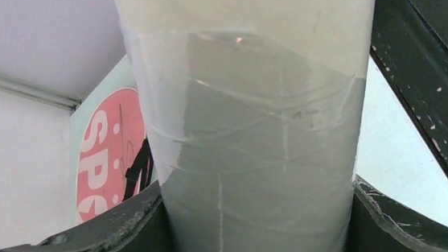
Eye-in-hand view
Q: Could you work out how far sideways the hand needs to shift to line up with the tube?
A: left: 0.002 meters
